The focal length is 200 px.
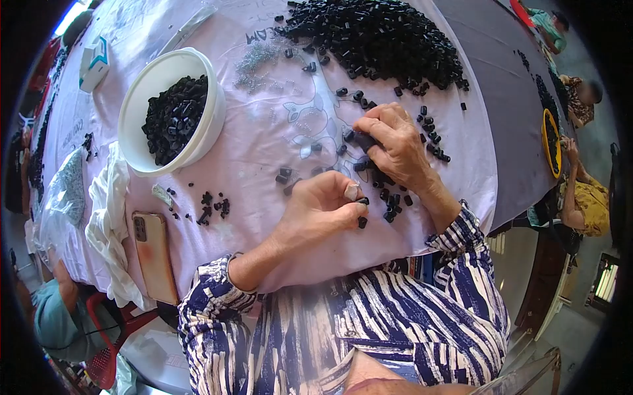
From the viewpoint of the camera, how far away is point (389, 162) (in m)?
0.234

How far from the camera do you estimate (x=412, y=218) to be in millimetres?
289

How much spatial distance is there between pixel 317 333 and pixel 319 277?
0.088m

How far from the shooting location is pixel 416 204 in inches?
11.28

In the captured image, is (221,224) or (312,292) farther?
(312,292)

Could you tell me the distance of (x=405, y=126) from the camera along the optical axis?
21.1 centimetres

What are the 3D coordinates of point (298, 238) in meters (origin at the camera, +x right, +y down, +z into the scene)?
(-0.016, 0.037, 0.210)

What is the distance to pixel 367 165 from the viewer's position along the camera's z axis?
0.267 m

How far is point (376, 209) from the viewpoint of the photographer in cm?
27.7

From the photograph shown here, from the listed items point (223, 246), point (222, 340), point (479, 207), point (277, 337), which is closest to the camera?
point (222, 340)

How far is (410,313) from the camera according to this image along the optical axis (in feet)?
0.708

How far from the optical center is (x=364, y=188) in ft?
0.890

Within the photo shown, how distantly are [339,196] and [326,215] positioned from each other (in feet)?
0.140

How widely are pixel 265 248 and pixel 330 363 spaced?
149 mm

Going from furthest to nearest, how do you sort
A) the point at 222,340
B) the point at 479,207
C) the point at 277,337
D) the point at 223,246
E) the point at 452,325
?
the point at 479,207 → the point at 223,246 → the point at 277,337 → the point at 222,340 → the point at 452,325

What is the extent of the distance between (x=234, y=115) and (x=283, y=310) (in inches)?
11.48

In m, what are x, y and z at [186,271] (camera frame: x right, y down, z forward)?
(-0.204, 0.110, 0.265)

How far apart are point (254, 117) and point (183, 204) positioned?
0.538ft

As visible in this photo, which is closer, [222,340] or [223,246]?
[222,340]

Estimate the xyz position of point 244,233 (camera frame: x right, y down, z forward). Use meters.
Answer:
(-0.095, 0.042, 0.267)

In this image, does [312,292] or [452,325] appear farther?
[312,292]

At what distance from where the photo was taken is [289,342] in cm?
21.2

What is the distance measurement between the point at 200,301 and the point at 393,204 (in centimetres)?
30.3
